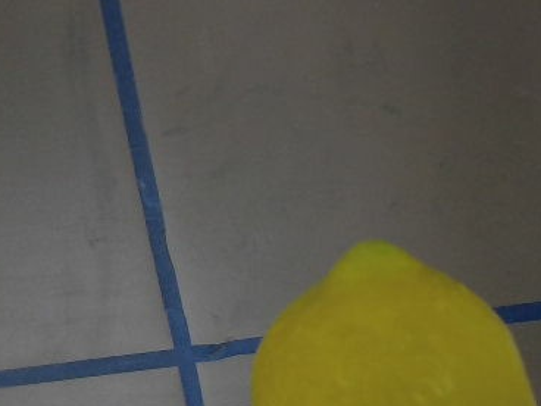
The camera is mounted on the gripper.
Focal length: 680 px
**Question:** What's the distance to point (225, 216) from the camera position?
**Answer:** Approximately 358 mm

**Question:** Depth comparison between point (471, 40) and point (209, 371): which is farther?
**Answer:** Point (209, 371)

**Question:** Find the distance between point (431, 50) and the camera.
**Answer:** Approximately 326 mm

**Question:** What distance is point (419, 19) from the camera at?
**Answer:** Approximately 324 mm

**Question:** what is distance of point (102, 128) to the camera
**Answer:** Approximately 360 mm

**Question:** For this image, determine the depth of point (16, 214).
**Answer:** Approximately 376 mm

**Question:** I'd like to know the distance between point (419, 19) and point (16, 214).
**Answer:** Approximately 231 mm

